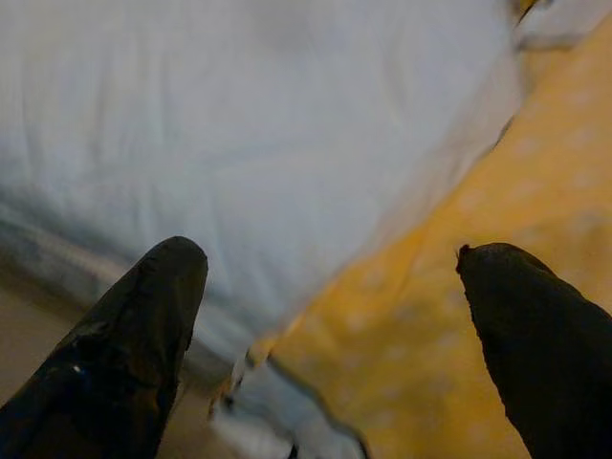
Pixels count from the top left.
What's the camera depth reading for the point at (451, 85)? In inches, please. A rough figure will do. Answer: Roughly 11 inches
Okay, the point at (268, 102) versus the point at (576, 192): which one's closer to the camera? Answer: The point at (576, 192)
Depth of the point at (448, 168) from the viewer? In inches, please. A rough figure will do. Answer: Roughly 10 inches
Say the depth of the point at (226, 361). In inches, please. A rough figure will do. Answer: Roughly 12 inches
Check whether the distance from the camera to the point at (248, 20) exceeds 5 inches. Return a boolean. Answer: True
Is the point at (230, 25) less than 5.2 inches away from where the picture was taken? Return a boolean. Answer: False
